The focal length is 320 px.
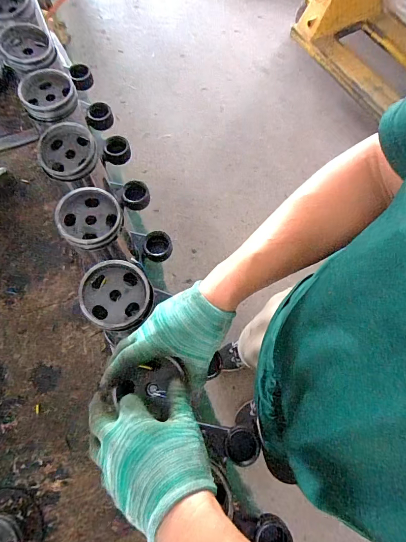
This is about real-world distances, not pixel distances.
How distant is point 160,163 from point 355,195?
1373mm

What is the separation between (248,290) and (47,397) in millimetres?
424

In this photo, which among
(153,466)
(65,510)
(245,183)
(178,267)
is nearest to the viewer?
(153,466)

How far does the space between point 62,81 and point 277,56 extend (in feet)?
5.36

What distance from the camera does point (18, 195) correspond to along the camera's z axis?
0.67 metres

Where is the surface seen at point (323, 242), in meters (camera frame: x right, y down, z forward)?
(0.137, -0.033, 0.362)

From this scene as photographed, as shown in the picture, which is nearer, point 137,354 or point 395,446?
point 395,446

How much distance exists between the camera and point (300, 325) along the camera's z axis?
34.1 centimetres

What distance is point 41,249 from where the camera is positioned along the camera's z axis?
24.95 inches

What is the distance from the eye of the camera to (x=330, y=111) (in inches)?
63.94

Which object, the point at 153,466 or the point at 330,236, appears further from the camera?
the point at 330,236

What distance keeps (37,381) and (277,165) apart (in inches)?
57.36

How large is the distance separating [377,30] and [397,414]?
7.191 ft

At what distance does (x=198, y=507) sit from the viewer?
10.15 inches

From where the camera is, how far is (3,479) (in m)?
0.51

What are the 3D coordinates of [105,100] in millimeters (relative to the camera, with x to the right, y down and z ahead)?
(-506, -888, 1653)

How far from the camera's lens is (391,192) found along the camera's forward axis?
336 mm

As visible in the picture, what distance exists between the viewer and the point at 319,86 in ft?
5.48

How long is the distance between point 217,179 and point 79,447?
134.3 cm

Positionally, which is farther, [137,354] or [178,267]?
[178,267]

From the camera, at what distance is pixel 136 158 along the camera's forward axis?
1.55 m

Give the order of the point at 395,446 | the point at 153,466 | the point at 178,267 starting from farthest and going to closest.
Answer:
1. the point at 178,267
2. the point at 153,466
3. the point at 395,446

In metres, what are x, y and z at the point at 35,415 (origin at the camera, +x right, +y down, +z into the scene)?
(-0.287, 0.247, 0.543)
